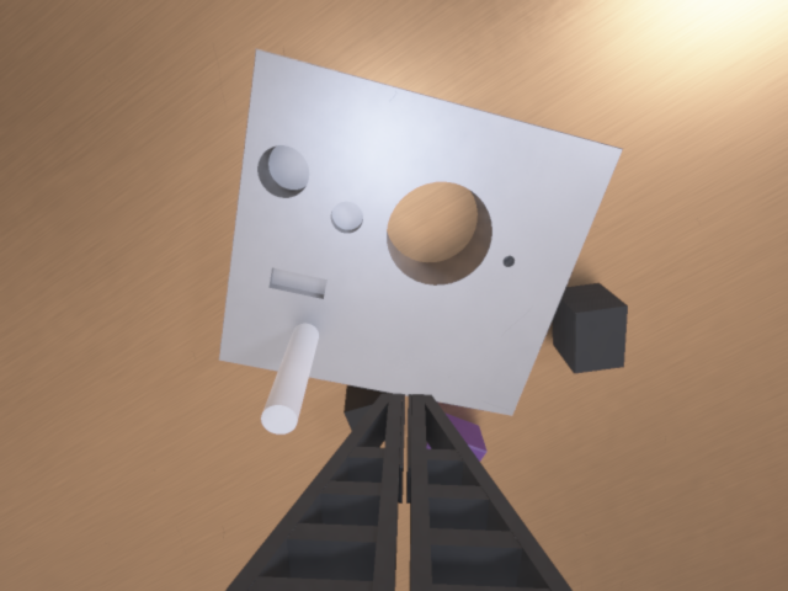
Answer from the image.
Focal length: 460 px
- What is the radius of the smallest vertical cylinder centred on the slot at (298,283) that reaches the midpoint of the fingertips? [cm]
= 4.6
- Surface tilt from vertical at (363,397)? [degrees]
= 0
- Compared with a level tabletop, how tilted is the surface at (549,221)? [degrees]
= 0
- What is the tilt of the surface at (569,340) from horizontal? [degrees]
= 89
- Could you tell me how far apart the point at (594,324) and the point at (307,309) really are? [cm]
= 14.4
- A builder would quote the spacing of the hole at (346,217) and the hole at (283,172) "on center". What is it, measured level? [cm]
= 3.3
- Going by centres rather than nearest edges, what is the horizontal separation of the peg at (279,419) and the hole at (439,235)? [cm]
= 8.2
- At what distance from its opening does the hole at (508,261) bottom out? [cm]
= 1.0
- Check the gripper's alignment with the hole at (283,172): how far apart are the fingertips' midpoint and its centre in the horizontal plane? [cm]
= 6.1
